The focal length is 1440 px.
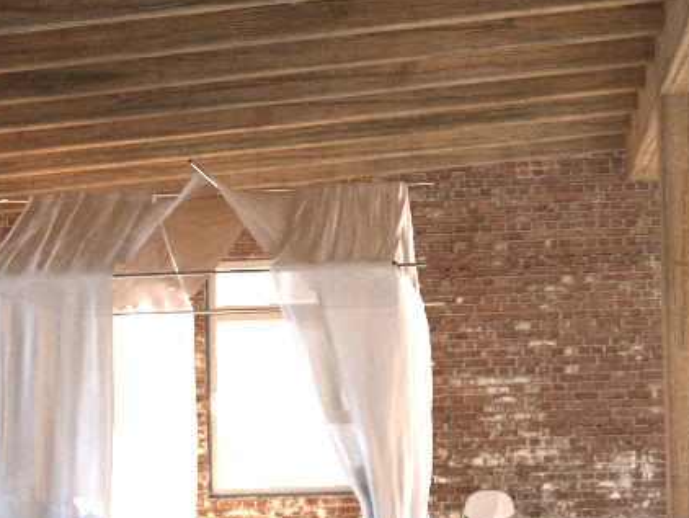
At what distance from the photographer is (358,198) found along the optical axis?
8.05m

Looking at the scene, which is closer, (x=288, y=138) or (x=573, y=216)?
(x=288, y=138)

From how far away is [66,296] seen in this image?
7.41m

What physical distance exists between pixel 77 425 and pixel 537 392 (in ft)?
14.0

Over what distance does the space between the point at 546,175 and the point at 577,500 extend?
2.41 meters

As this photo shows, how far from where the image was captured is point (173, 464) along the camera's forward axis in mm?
9078

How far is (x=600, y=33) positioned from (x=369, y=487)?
272 cm

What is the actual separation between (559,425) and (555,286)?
1.03 meters

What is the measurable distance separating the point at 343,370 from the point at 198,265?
195 centimetres

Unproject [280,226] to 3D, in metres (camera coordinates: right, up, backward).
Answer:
(-0.34, 0.17, -7.78)

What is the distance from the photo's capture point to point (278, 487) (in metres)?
10.8

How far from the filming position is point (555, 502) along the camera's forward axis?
34.2 feet

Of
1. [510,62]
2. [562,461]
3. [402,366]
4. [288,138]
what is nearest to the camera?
[402,366]

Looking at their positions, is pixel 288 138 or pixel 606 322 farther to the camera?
pixel 606 322

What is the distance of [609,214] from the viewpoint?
35.0 feet

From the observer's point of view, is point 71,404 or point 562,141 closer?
point 71,404

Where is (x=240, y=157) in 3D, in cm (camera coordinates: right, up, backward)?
(-74, 71, -1040)

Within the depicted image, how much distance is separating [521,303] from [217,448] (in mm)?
2529

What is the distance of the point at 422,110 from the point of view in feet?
29.8

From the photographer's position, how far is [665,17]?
7764 millimetres

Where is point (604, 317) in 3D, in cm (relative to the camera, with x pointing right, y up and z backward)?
(192, -43, -1057)

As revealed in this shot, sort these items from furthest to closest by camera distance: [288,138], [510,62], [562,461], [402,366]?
[562,461], [288,138], [510,62], [402,366]

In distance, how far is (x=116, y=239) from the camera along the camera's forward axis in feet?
25.7
